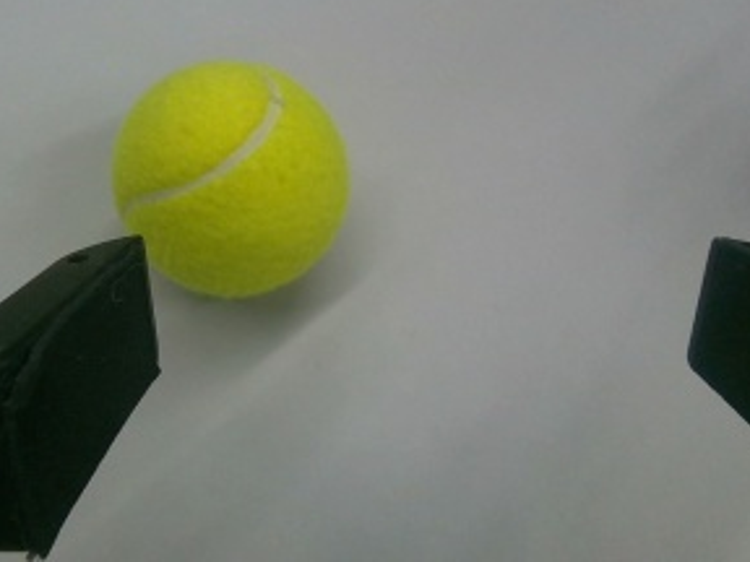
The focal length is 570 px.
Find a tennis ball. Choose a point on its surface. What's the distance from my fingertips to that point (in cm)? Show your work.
Where the fingertips would meet: at (412, 260), depth ≈ 11.2 cm
Tennis ball: at (230, 178), depth ≈ 13.4 cm
Forward = object depth − fingertip depth = 13.4 − 11.2 = 2.2 cm
Right of the fingertips ≈ -4.1 cm
Down from the fingertips ≈ -1.9 cm
Distance = √(forward² + right² + down²) = √(2.2² + (-4.1)² + (-1.9)²) = 5.0 cm
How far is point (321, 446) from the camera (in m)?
0.17
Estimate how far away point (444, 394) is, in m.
0.19
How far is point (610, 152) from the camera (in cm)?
25.7
